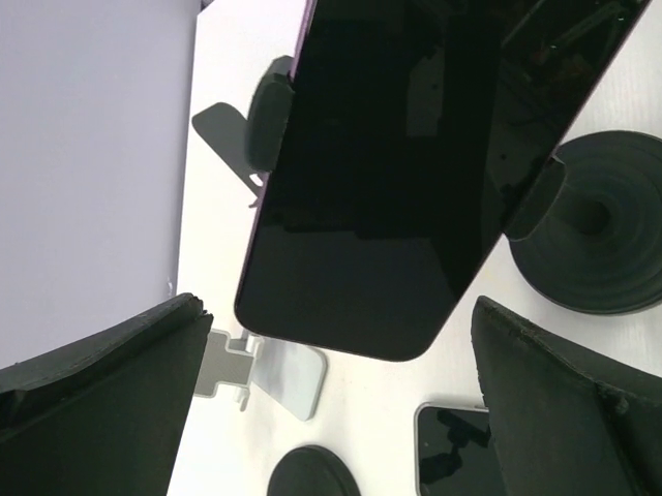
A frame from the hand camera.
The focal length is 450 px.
- please estimate depth for point 13,259
No need to be exact. Reply in plain English.
- Relative to the camera, point 13,259 sits at a depth of 20 inches.
- Find the depth of point 290,354. No need to be exact. Reply in plain English.
- The distance from the camera to point 290,354 is 17 inches.
- Please report how much more distance separates the camera from point 360,267 than from point 77,365. No need to be exact. Reply in plain English.
- The range offset of point 360,267 beyond point 77,365 is 2 inches.
- What's the depth of point 634,420 in this frame? No need to be exact. Reply in plain English.
- Judging by eye, point 634,420 is 2 inches from the camera.
- More than 3.3 inches between the camera and point 482,184? (Y/N)
- Y
